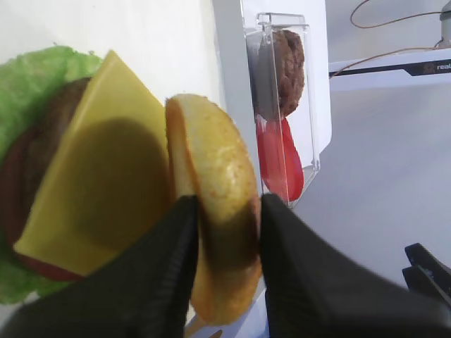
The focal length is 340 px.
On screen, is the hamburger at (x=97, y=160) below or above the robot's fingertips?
above
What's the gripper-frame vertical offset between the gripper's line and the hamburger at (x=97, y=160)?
up: 2 cm
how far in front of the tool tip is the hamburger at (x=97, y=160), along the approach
2 cm
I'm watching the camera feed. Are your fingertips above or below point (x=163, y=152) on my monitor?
below
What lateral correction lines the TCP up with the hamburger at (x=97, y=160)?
left: 5 cm
